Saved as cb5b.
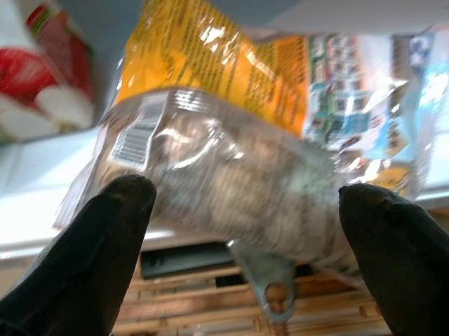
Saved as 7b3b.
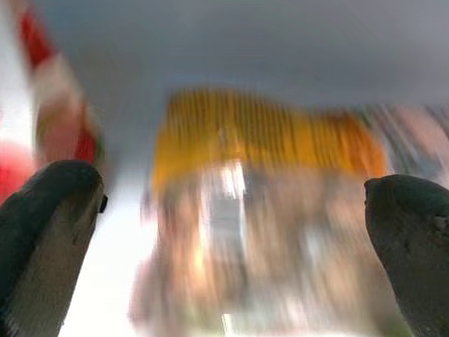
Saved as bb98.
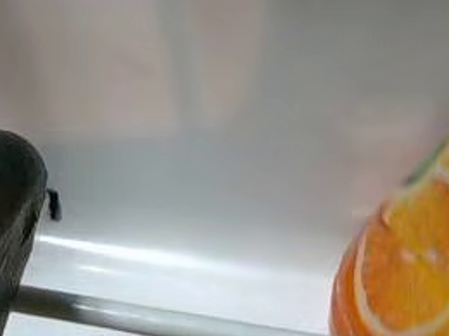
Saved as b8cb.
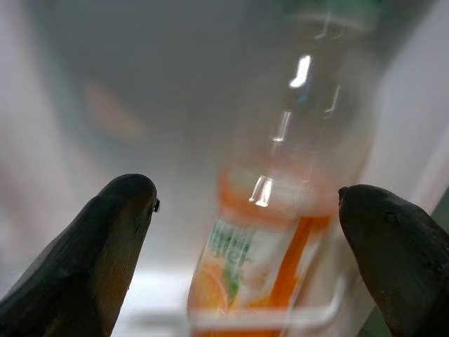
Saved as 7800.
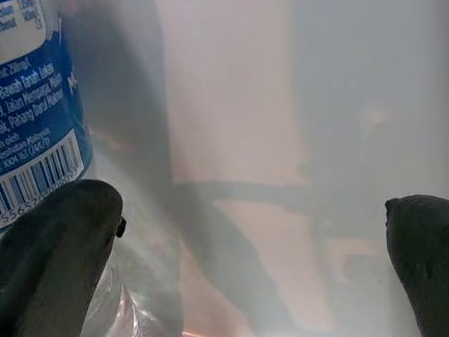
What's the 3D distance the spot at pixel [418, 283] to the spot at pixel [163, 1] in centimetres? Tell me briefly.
Looks like 8.9 cm.
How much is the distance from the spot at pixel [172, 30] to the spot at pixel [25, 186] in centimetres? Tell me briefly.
Roughly 5.4 cm in a straight line.
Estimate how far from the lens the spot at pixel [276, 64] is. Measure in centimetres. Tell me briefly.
About 10.8 cm from the camera.
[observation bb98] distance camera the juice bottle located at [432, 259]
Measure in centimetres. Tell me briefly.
Approximately 13.4 cm.
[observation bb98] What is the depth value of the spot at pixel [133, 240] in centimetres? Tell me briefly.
20.1 cm, roughly.
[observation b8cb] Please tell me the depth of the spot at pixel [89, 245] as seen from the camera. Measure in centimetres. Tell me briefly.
Maybe 6.1 cm.
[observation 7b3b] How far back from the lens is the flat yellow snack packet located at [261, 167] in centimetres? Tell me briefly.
About 16.2 cm.
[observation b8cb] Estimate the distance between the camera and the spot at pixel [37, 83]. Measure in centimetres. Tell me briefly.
12.4 cm from the camera.
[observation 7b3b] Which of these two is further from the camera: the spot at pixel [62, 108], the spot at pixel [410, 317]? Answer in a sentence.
I think the spot at pixel [62, 108].
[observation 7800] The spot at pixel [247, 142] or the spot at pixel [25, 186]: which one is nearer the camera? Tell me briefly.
The spot at pixel [25, 186], by the look of it.
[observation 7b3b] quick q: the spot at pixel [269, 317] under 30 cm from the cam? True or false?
true
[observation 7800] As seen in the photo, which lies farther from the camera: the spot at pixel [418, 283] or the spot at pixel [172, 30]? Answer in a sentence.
It would be the spot at pixel [172, 30].
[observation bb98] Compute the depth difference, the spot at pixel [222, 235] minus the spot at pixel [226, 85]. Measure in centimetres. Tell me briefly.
2.8 cm more distance.
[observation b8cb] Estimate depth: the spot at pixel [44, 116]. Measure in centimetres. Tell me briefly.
Looks like 13.0 cm.
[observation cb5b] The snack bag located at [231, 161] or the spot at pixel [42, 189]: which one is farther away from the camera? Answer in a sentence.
It would be the spot at pixel [42, 189].
